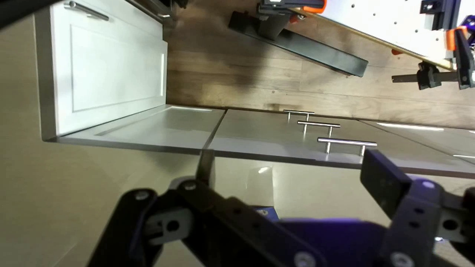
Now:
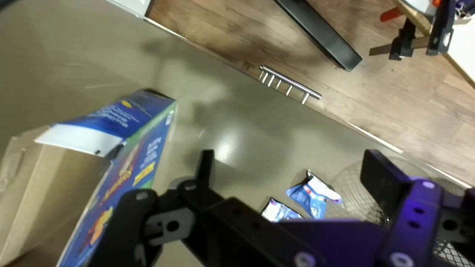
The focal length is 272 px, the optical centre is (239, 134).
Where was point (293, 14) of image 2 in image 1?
[291, 49]
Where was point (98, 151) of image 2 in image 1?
out of view
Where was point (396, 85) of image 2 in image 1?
[408, 69]
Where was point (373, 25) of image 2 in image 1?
hidden
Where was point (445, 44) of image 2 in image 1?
[474, 80]
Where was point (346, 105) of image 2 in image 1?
[369, 105]
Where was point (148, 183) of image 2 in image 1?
out of view
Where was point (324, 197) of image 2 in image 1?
hidden
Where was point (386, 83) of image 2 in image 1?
[398, 72]
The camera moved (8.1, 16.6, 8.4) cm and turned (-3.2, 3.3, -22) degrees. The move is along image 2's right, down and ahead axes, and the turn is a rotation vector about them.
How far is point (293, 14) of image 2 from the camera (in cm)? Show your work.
Match in image 1: (291, 49)
Lens distortion: small
Without the rotation = (291, 49) rotated by (3.2, -3.3, 22) degrees = (307, 57)
Parallax in y = 57 - 14 = 43 px
Pixels from centre = 57 - 134 = -77 px
Depth = (focal length * move down - pixels from centre * move ahead) / parallax = (272 * 16.6 - (-77) * 8.4) / 43 = (4515.2 - (-646.8)) / 43 = 5162 / 43 = 120.0 cm
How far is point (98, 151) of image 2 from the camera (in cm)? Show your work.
Match in image 1: out of view, so can't triangulate
Depth: about 19.0 cm
